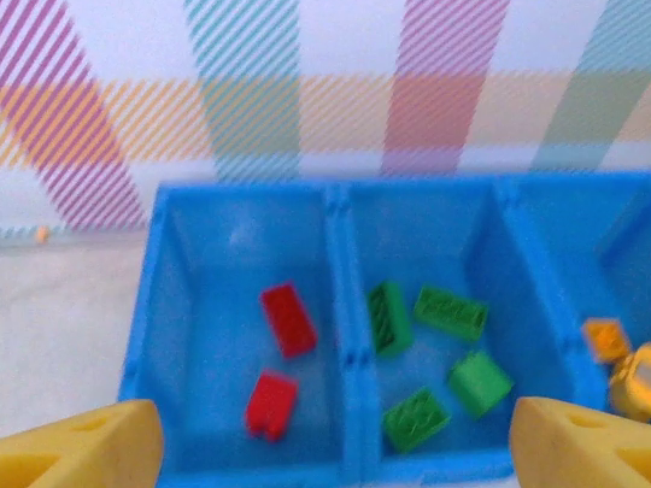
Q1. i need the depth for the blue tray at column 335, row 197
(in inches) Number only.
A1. 15.9

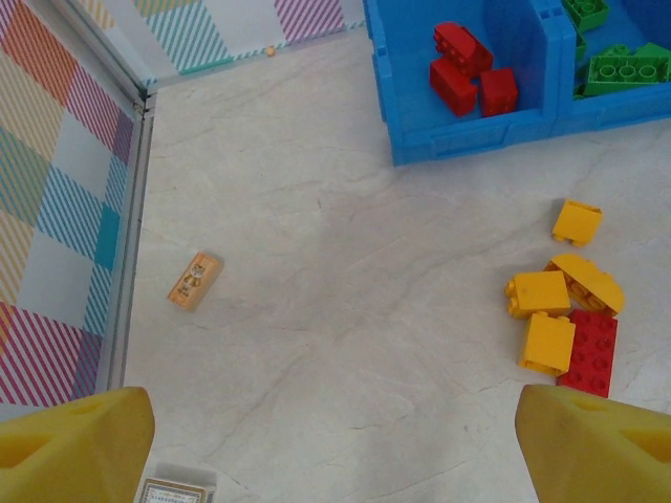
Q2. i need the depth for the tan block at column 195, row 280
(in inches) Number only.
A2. 17.0

